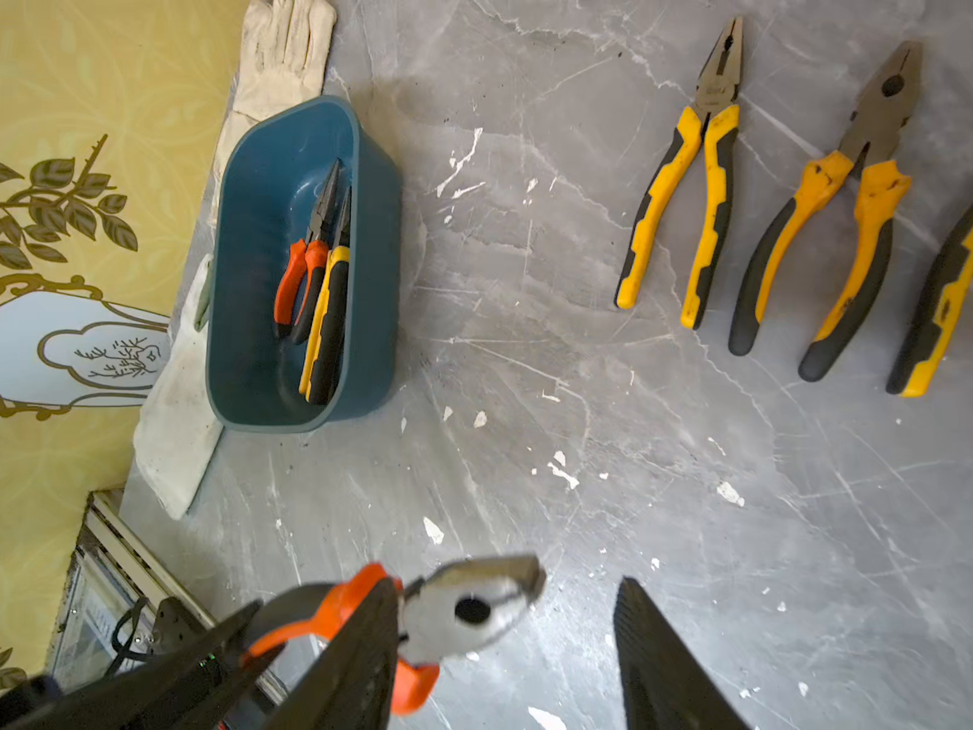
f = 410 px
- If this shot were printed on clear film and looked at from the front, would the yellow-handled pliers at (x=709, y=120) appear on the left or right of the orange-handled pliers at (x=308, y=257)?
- Right.
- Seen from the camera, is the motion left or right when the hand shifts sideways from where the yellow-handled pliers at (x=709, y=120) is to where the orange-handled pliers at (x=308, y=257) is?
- Left.
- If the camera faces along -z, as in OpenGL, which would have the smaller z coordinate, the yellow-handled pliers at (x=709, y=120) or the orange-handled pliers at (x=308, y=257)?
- The orange-handled pliers.
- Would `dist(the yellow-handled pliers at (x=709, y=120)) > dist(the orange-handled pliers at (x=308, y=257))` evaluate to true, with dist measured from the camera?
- No.
